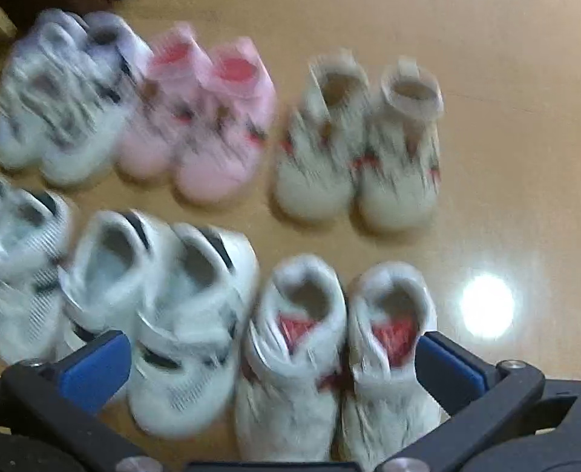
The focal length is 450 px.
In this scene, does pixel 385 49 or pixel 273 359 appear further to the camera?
pixel 385 49

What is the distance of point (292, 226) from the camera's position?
1.161 ft

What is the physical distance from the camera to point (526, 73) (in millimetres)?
392

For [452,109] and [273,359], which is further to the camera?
[452,109]

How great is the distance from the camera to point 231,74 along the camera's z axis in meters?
0.340

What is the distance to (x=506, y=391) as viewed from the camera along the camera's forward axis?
7.8cm

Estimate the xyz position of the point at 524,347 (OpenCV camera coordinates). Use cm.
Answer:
(17.7, 8.3, 29.9)

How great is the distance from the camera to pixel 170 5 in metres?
0.439

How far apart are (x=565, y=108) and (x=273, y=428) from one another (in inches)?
15.17

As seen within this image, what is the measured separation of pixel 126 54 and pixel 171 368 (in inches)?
10.33

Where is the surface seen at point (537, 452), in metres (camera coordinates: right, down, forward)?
(0.039, 0.034, 0.057)

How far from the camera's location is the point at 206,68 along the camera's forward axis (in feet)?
1.105

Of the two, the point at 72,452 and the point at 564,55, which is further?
the point at 564,55

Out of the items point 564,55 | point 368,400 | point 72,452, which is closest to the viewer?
point 72,452

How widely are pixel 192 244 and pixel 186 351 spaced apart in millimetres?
70

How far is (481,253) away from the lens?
1.108ft

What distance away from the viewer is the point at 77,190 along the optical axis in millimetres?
370

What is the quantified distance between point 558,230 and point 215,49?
1.167ft

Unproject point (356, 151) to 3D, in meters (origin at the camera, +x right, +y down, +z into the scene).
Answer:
(0.050, -0.064, 0.334)

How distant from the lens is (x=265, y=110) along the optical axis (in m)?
0.350

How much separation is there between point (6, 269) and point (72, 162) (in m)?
0.110

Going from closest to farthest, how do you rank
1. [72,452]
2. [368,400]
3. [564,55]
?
[72,452] → [368,400] → [564,55]

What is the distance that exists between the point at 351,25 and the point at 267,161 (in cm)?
18.6
